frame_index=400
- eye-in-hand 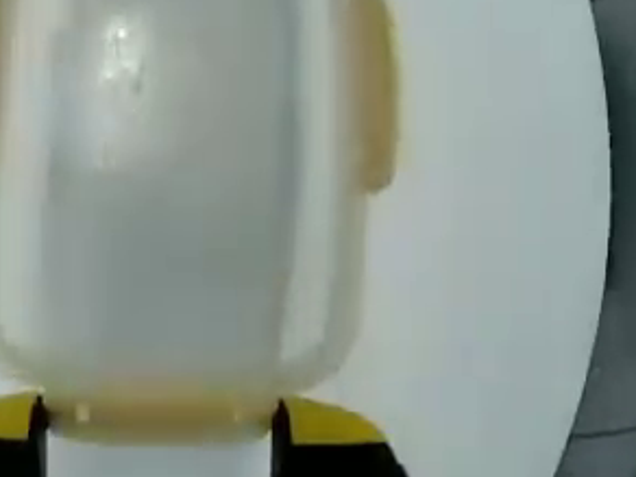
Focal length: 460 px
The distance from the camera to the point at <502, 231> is 0.250 metres.
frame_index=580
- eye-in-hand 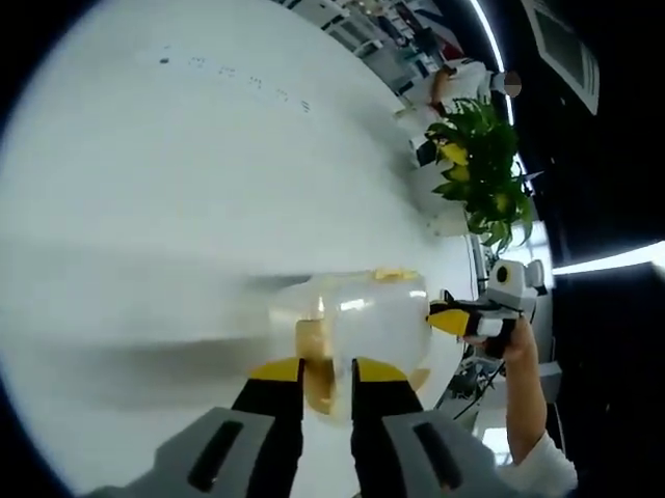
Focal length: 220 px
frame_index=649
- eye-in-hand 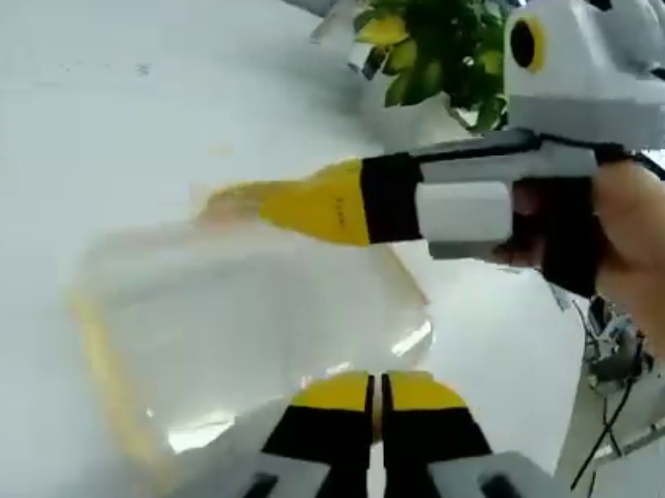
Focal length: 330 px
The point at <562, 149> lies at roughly 0.092 metres from the camera.
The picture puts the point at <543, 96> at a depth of 0.101 metres.
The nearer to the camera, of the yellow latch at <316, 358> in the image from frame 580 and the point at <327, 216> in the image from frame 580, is the yellow latch at <316, 358> in the image from frame 580.
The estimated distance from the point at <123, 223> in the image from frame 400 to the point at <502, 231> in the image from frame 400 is 0.201 metres.
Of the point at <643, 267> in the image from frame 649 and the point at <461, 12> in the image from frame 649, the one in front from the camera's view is the point at <643, 267> in the image from frame 649.
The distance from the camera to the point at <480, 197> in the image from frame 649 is 0.092 metres.
